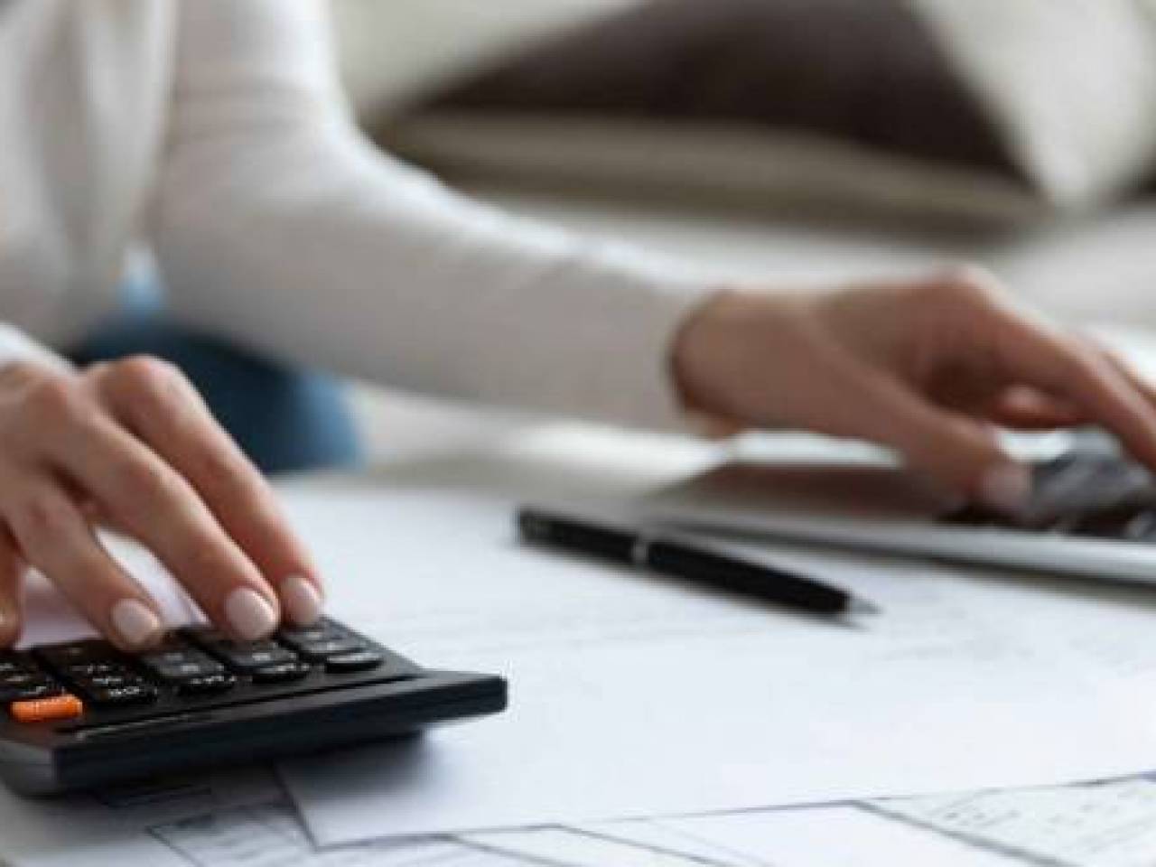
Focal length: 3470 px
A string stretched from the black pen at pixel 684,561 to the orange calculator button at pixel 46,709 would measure 10.7 inches.
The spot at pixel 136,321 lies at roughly 55.6 inches from the camera.
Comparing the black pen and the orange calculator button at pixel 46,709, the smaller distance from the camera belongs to the orange calculator button.
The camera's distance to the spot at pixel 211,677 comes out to 35.7 inches.
